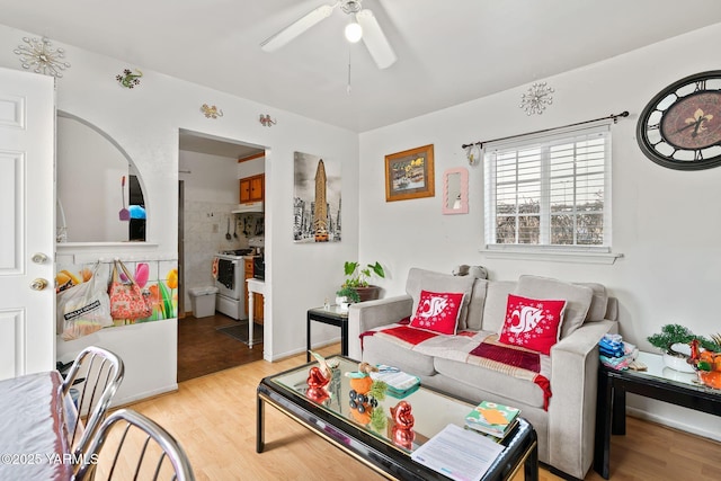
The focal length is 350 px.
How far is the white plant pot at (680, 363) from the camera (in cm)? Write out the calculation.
Endpoints: (663, 360), (692, 366)
Physical span ≈ 15.9 cm
Apparent span = sqrt((692 - 663)^2 + (366 - 360)^2) = 30 px
Depth = focal length * physical span / apparent span = 350 * 15.9 / 30 = 185.5 cm
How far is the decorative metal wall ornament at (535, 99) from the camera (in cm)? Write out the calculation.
Endpoints: (520, 99), (553, 99)
Physical span ≈ 26.5 cm
Apparent span = 553 - 520 = 33 px
Depth = focal length * physical span / apparent span = 350 * 26.5 / 33 = 281.1 cm
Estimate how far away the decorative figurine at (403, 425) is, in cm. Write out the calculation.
Endpoints: (402, 400), (406, 449)
Physical span ≈ 20.6 cm
Apparent span = sqrt((406 - 402)^2 + (449 - 400)^2) = 49 px
Depth = focal length * physical span / apparent span = 350 * 20.6 / 49 = 147.1 cm
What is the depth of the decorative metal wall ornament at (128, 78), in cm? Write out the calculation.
Endpoints: (115, 77), (142, 77)
Physical span ≈ 19.5 cm
Apparent span = 142 - 115 = 27 px
Depth = focal length * physical span / apparent span = 350 * 19.5 / 27 = 252.8 cm
